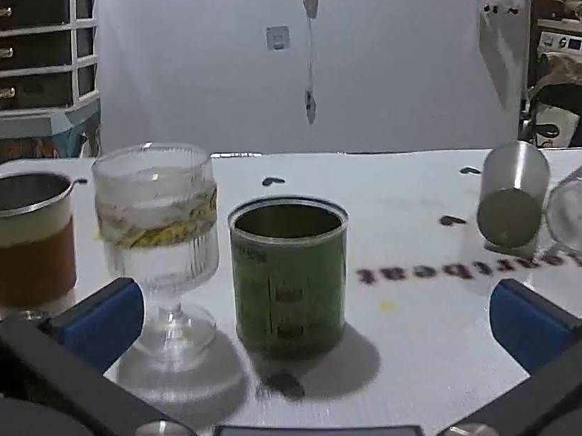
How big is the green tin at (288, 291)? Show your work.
Real span: about 10.2 cm
Edge pixels: (288, 196), (288, 358)
Apparent span = 358 - 196 = 162 px
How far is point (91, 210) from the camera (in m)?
0.52
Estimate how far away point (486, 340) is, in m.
0.31
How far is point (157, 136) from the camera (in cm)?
126.9
